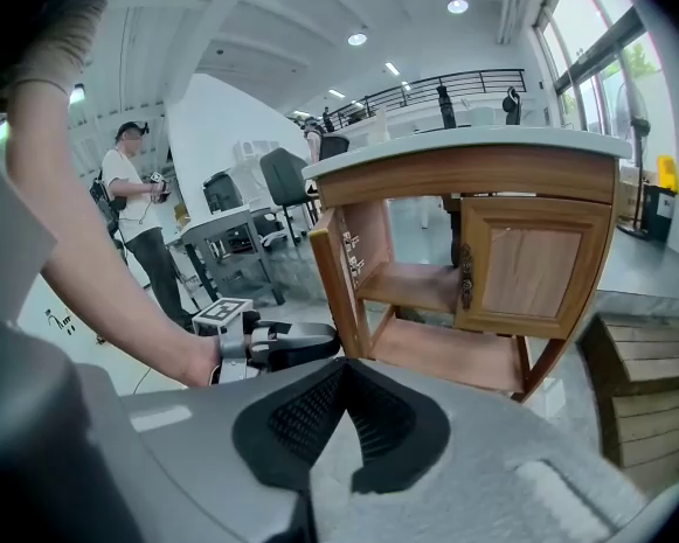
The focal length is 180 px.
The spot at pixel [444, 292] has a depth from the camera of 395mm.
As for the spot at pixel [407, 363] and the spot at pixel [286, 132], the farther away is the spot at pixel [286, 132].
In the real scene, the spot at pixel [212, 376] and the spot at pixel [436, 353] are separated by 647mm, point to point.
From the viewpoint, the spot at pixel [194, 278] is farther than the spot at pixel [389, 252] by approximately 1096mm.
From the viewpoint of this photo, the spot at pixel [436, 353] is 544mm away.
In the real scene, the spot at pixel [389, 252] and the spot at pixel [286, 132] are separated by 4300mm, point to point.
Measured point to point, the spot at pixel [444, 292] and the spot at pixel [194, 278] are 2447mm apart.
